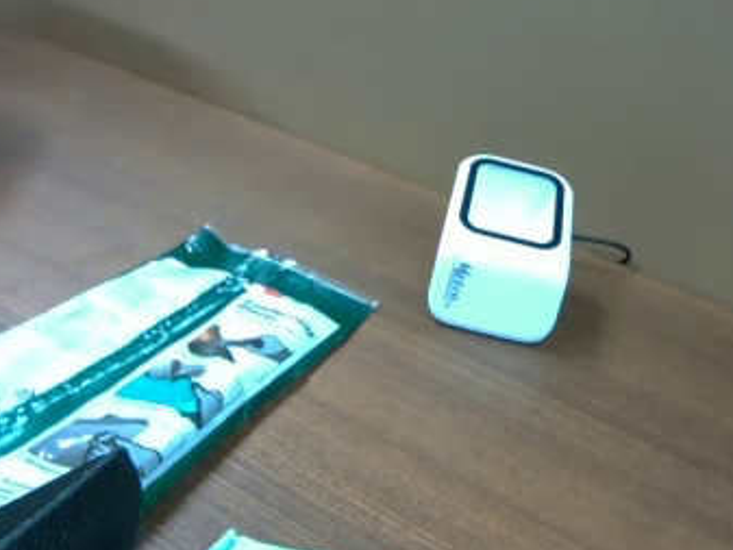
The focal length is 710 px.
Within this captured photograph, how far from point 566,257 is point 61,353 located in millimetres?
301

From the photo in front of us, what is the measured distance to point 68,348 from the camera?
0.383 metres

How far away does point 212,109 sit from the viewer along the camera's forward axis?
0.775 metres

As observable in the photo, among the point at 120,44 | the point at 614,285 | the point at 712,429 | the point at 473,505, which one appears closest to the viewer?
the point at 473,505

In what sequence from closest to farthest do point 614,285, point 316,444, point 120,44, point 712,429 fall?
point 316,444 → point 712,429 → point 614,285 → point 120,44

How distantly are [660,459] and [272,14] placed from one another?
556 millimetres

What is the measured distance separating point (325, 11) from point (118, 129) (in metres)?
0.221

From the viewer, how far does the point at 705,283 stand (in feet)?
1.926

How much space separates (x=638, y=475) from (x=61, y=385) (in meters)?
0.297

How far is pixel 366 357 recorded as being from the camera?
0.439 metres

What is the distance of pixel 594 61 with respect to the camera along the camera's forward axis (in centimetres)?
56.5

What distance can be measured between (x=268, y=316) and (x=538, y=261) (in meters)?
0.175

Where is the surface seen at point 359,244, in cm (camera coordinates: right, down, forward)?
(-0.3, -2.4, 56.6)

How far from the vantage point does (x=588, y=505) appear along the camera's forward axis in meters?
0.356

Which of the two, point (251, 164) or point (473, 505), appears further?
point (251, 164)

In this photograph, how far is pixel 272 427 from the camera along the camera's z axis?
0.376m

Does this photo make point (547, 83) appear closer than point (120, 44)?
Yes

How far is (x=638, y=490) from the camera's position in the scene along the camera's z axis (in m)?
0.369

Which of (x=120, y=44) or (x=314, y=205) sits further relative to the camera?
(x=120, y=44)

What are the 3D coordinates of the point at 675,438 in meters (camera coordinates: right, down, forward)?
(0.188, 0.100, 0.412)

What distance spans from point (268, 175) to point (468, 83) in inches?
7.87

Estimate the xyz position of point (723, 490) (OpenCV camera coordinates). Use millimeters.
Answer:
(201, 122, 378)

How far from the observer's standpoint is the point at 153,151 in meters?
0.657
